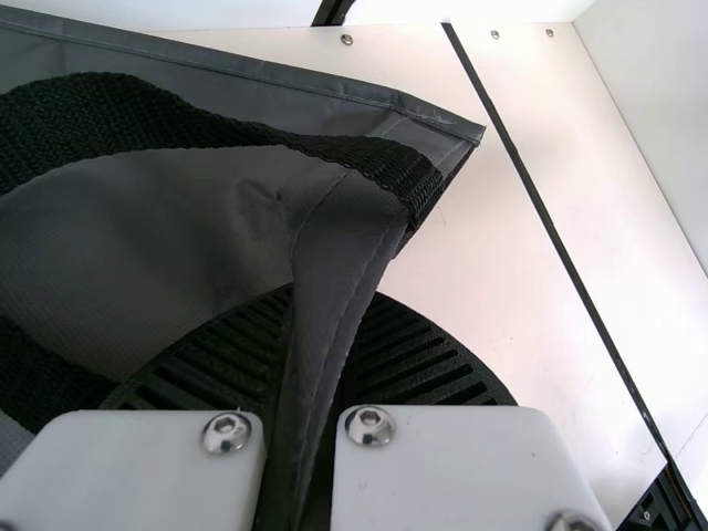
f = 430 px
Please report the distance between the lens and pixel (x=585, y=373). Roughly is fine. About 19 in from the camera.
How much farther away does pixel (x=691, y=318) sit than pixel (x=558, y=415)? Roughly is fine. 7 in, approximately.
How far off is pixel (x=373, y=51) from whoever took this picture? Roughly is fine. That's 19 in.
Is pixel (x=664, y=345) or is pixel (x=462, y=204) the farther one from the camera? The farther one is pixel (x=664, y=345).
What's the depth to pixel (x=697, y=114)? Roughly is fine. The depth is 24 in.
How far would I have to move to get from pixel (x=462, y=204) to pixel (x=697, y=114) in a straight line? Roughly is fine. I get 17 in.
